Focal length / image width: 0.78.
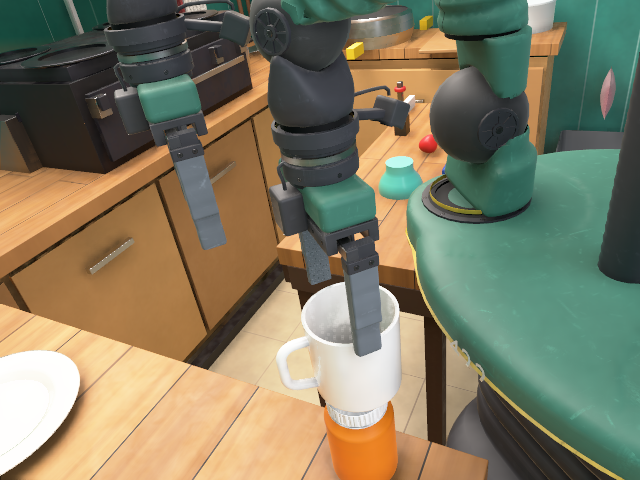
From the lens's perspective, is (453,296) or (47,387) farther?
(47,387)

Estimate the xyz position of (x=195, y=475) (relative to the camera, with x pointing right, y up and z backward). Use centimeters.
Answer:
(-15.8, -29.9, -63.4)

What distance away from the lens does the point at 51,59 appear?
5.051 ft

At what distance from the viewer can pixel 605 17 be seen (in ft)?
7.939

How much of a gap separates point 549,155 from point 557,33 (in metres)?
1.892

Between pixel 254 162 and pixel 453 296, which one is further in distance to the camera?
pixel 254 162

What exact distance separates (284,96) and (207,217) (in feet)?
0.532

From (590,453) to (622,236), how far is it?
0.192 metres

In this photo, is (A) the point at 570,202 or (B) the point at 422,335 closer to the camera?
(A) the point at 570,202

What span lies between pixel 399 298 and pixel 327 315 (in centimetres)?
53.7

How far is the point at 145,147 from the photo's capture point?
1673 millimetres

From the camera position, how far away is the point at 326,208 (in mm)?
373

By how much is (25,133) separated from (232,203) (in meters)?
0.782

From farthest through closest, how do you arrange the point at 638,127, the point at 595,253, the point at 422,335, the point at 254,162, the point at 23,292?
1. the point at 254,162
2. the point at 422,335
3. the point at 23,292
4. the point at 595,253
5. the point at 638,127

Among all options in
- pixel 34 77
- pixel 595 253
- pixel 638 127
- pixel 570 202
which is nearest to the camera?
pixel 638 127

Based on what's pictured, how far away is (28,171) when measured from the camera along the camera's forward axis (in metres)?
1.639

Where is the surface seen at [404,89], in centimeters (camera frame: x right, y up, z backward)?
(26.0, 46.4, -154.0)

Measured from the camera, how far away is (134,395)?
0.762 m

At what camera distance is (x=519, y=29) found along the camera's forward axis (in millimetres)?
506

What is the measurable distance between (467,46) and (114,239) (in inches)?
52.42

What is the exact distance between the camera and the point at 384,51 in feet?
8.073

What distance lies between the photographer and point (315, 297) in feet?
1.760

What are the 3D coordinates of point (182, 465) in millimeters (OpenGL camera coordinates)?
(-178, -293, -648)
